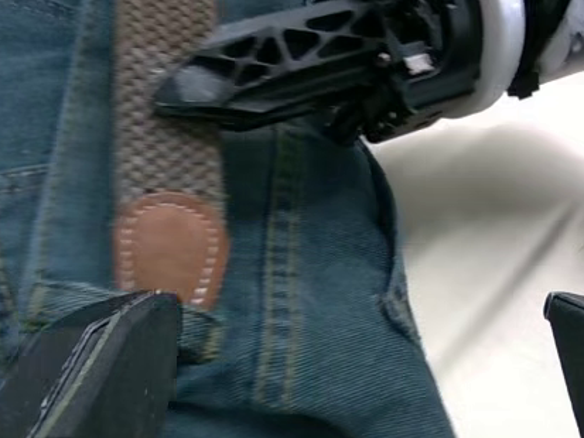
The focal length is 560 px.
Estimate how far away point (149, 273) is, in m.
0.17
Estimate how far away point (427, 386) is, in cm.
20.2
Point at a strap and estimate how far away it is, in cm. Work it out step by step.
Location: (170, 190)
Edge pixels: (116, 128), (215, 128)
Apparent size = 215 − 116 = 99 px
Actual size ≈ 3.0 cm
Depth = focal length × actual size ÷ apparent size = 560 × 3.0 ÷ 99 = 17.0 cm
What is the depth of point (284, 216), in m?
0.21
